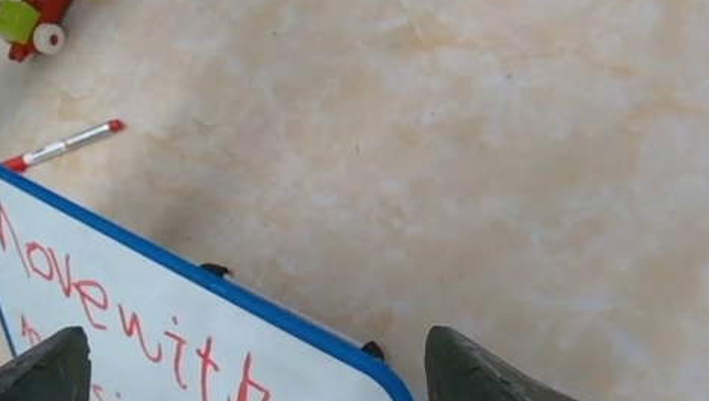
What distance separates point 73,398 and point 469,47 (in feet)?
1.33

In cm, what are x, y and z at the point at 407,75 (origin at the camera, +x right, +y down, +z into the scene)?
(3.6, -8.8, 48.3)

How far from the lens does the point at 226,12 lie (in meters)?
0.55

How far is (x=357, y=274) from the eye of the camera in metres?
0.44

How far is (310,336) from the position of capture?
24.0 cm

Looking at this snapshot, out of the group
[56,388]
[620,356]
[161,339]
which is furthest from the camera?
[620,356]

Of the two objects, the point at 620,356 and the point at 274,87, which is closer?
the point at 620,356

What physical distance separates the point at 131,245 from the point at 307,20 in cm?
29.9

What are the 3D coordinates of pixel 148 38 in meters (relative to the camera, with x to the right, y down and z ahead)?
(-0.183, -0.142, 0.572)

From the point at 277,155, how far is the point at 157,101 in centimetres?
13.1

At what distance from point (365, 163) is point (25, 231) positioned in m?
0.23

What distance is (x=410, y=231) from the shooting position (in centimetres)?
44.1

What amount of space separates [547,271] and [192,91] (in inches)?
12.20

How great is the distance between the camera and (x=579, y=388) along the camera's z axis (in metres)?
0.38

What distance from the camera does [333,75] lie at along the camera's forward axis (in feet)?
1.65

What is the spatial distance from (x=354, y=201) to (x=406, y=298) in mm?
79

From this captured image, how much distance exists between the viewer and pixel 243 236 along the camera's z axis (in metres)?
0.48

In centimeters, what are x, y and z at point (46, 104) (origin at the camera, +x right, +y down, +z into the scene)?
(-28.5, -9.0, 58.4)

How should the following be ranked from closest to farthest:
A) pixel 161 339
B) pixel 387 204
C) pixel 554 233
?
pixel 161 339 → pixel 554 233 → pixel 387 204

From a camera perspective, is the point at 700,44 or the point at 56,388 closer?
the point at 56,388

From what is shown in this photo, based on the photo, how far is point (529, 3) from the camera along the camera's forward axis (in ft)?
1.56

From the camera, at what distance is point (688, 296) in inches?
15.06

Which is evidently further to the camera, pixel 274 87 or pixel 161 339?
pixel 274 87
